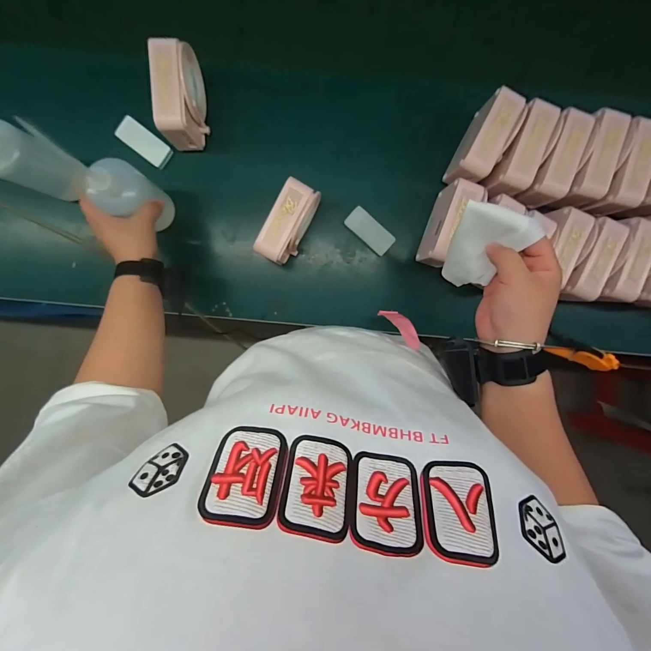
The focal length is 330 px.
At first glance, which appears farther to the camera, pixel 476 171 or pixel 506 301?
pixel 476 171

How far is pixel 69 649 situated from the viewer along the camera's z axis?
0.133 m

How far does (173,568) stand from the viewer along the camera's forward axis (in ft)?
0.508

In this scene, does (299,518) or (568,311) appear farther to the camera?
(568,311)

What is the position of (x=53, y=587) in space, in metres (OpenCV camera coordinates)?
(-0.122, 0.117, 0.149)

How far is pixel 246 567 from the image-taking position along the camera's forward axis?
0.511ft

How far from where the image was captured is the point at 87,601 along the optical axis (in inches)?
5.70

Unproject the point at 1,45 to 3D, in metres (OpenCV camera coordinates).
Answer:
(-0.580, -0.502, 0.594)

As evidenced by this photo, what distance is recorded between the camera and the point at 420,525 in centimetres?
18.5

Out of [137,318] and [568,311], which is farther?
[568,311]

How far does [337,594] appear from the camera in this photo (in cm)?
15.5

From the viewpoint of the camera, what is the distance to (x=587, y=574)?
185 mm

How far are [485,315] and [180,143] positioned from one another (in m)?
0.531

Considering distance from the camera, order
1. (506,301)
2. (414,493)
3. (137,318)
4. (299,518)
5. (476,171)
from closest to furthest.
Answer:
1. (299,518)
2. (414,493)
3. (506,301)
4. (137,318)
5. (476,171)

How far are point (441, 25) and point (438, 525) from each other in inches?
30.14

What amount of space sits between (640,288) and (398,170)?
46.0 cm

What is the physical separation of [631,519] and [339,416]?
186.5cm

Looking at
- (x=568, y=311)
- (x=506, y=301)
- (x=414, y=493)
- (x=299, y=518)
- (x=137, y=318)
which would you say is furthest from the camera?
(x=568, y=311)

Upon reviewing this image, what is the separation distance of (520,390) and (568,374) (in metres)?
1.310

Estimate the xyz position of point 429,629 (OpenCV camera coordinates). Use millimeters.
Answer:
(47, 138, 151)

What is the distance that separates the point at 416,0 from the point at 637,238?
0.543 m

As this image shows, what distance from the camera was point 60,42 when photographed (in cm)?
60.3

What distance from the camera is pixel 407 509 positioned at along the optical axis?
0.632ft
